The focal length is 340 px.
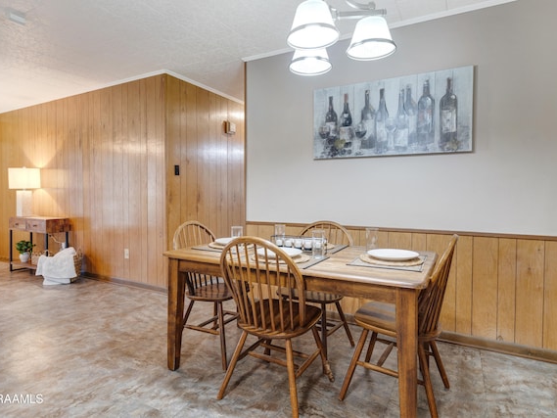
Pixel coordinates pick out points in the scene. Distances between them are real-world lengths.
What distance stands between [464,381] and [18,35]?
4054 millimetres

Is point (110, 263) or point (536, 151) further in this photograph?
point (110, 263)

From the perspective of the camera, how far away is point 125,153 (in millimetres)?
3886

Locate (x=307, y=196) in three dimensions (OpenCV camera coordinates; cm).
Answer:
(25, -11, 299)

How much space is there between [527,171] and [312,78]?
1.70 m

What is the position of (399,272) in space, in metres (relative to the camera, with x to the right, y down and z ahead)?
(0.54, 0.28, 1.54)

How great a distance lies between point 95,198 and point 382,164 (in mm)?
3407

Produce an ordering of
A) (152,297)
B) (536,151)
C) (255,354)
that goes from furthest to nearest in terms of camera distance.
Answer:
(152,297)
(536,151)
(255,354)

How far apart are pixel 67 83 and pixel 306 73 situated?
132 inches

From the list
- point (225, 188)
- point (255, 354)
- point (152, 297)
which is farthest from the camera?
point (225, 188)

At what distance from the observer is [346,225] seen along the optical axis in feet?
9.26

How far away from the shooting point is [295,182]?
3044 millimetres

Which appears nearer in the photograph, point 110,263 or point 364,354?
point 364,354

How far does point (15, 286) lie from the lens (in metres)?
3.83

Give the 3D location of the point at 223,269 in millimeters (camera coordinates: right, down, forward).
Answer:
(-270, 298, 1678)

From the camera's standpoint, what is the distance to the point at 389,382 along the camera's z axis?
195cm

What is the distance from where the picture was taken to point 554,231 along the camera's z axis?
221 cm

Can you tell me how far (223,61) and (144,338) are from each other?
2578 millimetres

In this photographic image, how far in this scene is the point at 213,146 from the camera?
14.3 feet

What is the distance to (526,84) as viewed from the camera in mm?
2258

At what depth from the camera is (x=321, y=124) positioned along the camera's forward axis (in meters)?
2.87

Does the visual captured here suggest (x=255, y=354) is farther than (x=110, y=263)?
No

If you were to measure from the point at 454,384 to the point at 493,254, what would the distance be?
3.05 feet
